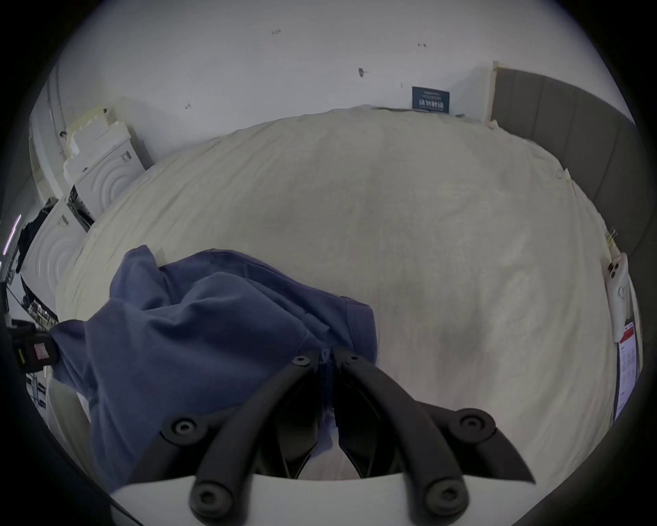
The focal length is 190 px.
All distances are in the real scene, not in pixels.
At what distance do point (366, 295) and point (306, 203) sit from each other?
0.128 meters

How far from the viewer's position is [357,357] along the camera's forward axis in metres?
0.086

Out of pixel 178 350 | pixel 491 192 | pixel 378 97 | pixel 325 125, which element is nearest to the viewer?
pixel 178 350

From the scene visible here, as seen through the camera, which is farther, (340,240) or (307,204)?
(307,204)

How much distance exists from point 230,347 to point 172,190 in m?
0.451

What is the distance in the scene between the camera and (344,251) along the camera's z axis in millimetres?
167

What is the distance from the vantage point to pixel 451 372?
98mm

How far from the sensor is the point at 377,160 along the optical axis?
256mm

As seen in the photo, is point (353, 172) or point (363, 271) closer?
point (363, 271)

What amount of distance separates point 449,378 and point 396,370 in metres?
0.037

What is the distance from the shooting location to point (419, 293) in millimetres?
134

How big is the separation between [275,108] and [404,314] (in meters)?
1.051

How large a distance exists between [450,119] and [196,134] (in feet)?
4.363

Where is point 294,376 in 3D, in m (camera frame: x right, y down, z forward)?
(-0.015, 0.048, 0.073)

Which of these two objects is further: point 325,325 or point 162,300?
point 162,300

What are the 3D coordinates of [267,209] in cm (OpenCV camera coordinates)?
(-7.3, -6.4, 21.9)

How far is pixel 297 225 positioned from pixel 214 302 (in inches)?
4.42

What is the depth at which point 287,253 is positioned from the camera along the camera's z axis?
6.87 inches

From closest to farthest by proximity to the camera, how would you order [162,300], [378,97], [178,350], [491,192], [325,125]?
1. [178,350]
2. [162,300]
3. [491,192]
4. [325,125]
5. [378,97]

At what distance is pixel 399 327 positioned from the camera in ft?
0.403

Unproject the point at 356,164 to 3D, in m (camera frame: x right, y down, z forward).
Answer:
(0.040, -0.141, 0.254)

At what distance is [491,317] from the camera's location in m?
0.111

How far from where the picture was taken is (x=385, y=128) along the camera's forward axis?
363 millimetres
